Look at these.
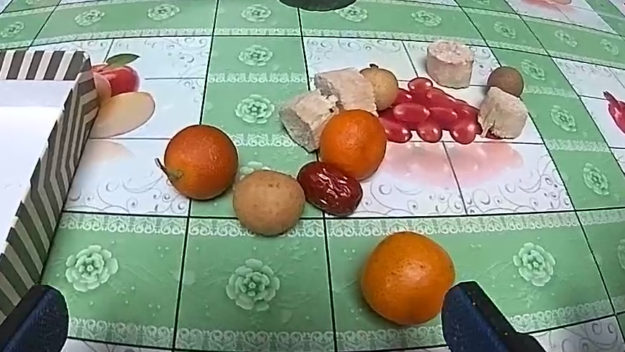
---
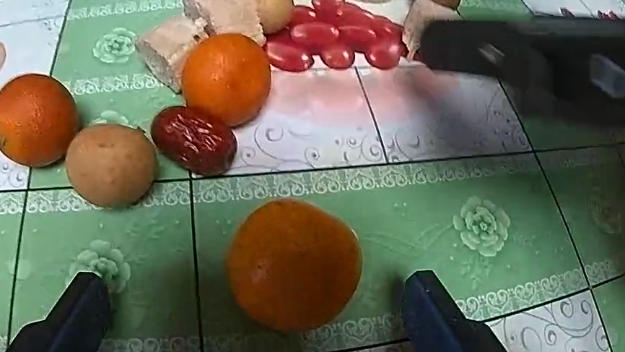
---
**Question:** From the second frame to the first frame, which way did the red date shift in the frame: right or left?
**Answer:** Right

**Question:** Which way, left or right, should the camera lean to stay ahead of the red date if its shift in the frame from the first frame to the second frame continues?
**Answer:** Left

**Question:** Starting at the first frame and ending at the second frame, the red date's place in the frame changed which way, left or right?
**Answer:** Left

